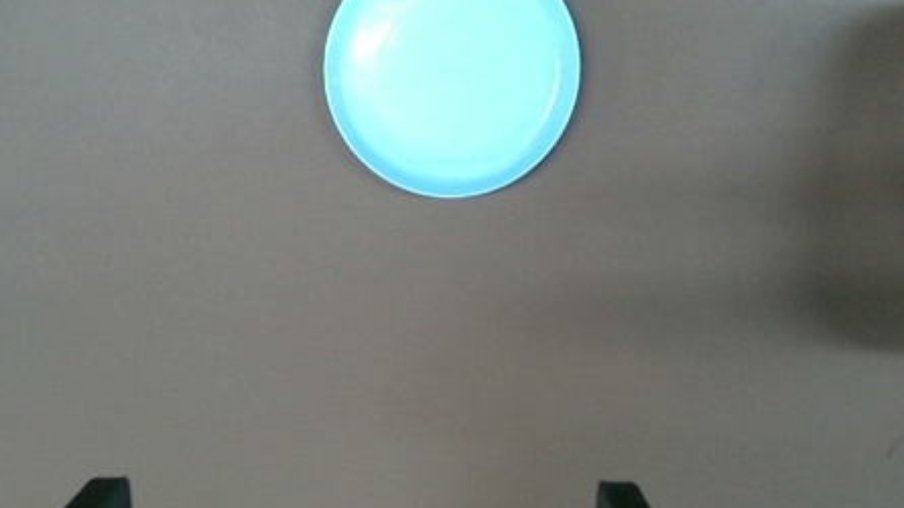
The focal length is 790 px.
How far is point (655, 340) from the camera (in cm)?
61.1
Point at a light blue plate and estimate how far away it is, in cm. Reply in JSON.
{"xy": [454, 66], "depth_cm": 58.1}
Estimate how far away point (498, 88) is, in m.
0.581
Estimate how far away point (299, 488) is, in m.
0.654
